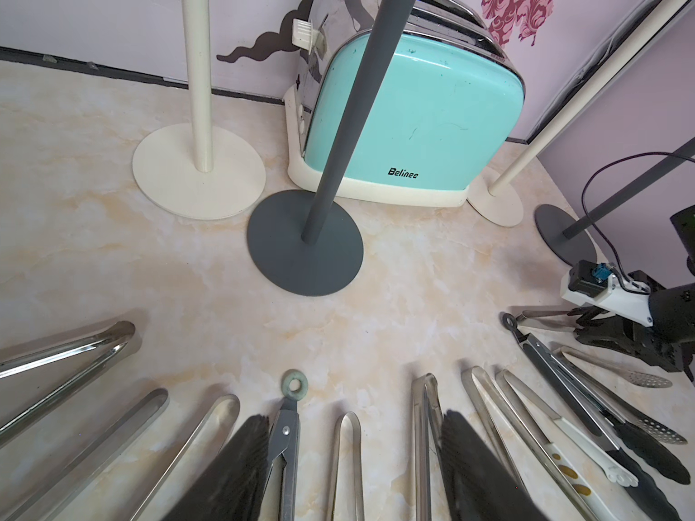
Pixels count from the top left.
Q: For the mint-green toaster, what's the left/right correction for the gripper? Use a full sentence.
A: Laterally, the mint-green toaster lies away from the gripper tips by 10.2 centimetres to the right.
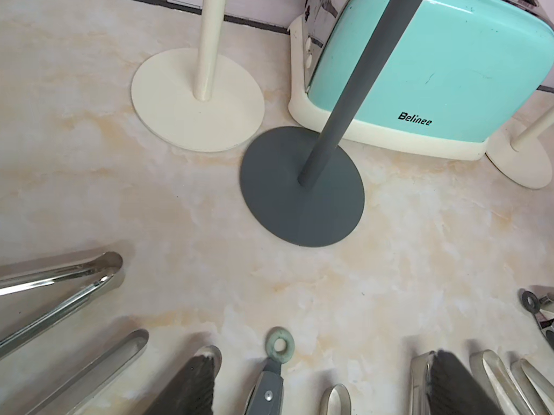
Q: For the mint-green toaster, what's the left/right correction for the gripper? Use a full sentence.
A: Laterally, the mint-green toaster lies away from the gripper tips by 15.2 centimetres to the right.
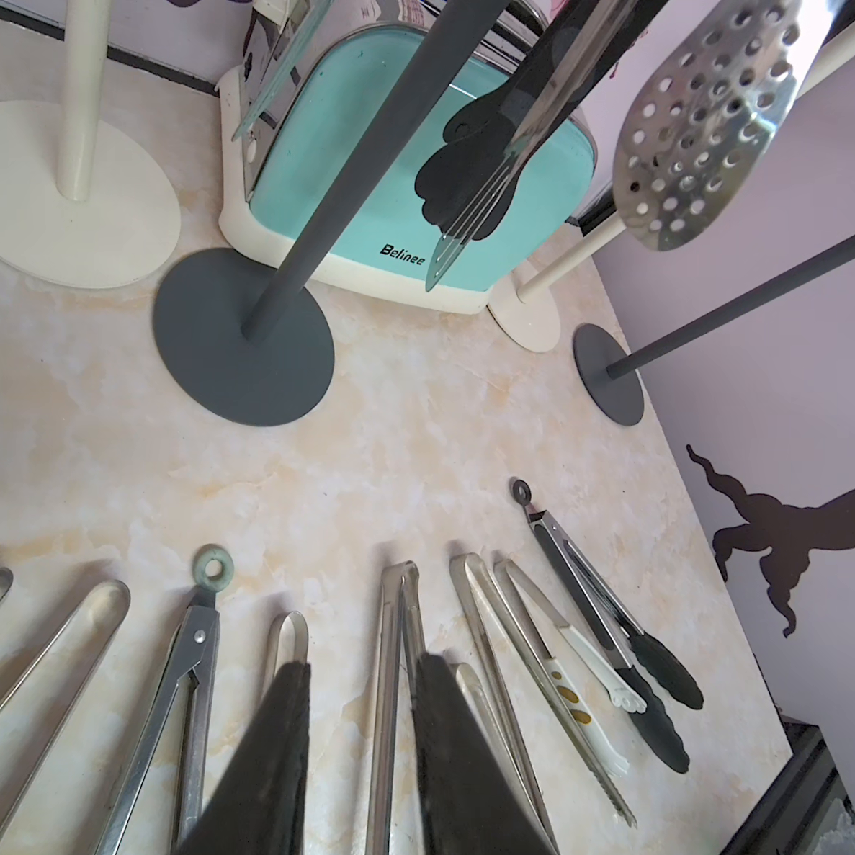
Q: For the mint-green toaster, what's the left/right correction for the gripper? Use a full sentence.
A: Laterally, the mint-green toaster lies away from the gripper tips by 4.9 centimetres to the left.
